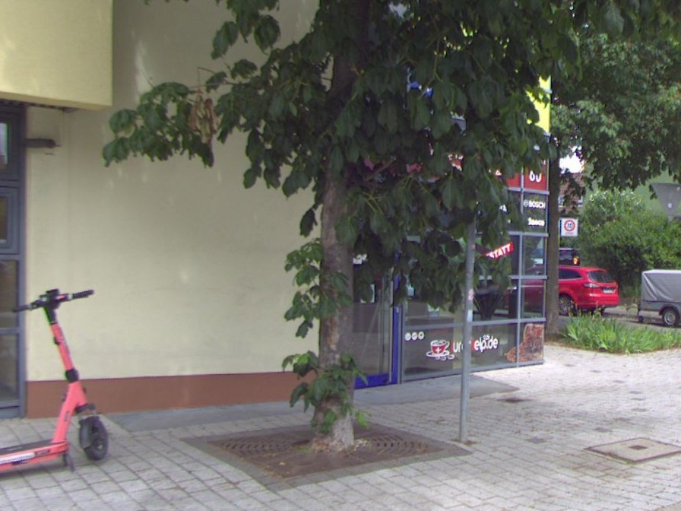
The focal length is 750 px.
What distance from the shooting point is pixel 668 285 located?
19799 millimetres

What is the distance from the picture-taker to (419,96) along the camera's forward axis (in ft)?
16.6

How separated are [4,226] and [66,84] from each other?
1.48 meters

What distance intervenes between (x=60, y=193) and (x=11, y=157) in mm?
484

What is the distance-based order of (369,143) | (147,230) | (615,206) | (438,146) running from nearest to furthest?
1. (438,146)
2. (369,143)
3. (147,230)
4. (615,206)

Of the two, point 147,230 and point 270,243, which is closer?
point 147,230

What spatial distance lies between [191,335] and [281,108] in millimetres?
2667

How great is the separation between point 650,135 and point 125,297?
11.8 m

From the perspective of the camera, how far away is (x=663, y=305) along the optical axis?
19879 mm

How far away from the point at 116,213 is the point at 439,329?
4785mm

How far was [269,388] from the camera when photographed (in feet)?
28.4

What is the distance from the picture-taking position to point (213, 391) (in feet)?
27.2

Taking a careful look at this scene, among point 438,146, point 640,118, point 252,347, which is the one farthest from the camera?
point 640,118

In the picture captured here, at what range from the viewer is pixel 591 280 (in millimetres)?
21649

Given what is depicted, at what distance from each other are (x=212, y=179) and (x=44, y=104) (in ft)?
5.46

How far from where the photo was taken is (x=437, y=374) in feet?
33.6

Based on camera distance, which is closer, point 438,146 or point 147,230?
point 438,146

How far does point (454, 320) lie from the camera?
12112 millimetres

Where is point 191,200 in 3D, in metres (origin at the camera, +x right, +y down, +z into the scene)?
(-1.50, -0.55, 8.19)

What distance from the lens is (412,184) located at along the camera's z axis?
22.0 ft

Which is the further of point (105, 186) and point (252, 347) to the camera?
point (252, 347)

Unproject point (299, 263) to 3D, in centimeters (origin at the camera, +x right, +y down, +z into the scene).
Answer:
(-33, 7, 646)

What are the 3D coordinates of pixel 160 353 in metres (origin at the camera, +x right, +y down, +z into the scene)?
(-1.78, 0.97, 8.02)
